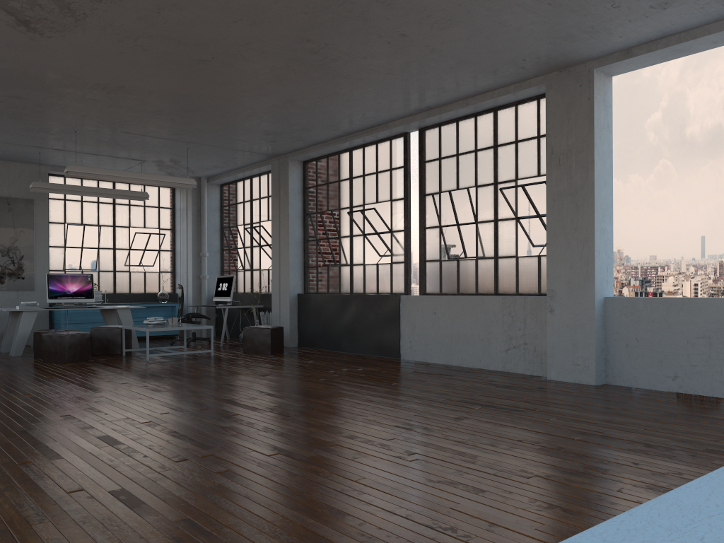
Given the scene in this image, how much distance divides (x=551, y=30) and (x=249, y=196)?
7.74 m

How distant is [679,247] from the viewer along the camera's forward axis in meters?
32.2

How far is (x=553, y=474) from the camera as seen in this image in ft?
10.8

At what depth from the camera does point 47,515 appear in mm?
2747

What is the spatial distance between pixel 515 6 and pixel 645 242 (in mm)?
31776

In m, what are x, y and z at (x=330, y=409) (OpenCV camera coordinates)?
(-0.26, 0.98, 5.11)

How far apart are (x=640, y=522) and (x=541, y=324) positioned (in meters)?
6.96

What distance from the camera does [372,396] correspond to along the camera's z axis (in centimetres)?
569

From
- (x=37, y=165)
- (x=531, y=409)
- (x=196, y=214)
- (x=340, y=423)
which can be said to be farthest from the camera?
(x=196, y=214)

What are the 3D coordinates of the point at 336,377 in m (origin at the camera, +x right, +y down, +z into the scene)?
(-0.29, 0.98, 6.96)

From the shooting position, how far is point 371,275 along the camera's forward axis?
371 inches

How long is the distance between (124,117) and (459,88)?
174 inches

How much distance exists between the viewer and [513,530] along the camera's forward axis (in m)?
2.54

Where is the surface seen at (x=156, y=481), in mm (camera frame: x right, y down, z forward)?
(-1052, 988, 3211)

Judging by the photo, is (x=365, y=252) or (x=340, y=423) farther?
(x=365, y=252)

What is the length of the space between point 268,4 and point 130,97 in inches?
123

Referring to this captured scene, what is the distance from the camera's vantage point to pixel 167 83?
693cm

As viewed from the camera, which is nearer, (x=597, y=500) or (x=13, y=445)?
(x=597, y=500)

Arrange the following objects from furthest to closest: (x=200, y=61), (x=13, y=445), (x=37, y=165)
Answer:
(x=37, y=165), (x=200, y=61), (x=13, y=445)

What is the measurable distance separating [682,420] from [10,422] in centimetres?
500

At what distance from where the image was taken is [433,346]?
823 cm

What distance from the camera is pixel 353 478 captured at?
10.7 feet

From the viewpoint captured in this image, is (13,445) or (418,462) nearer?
(418,462)
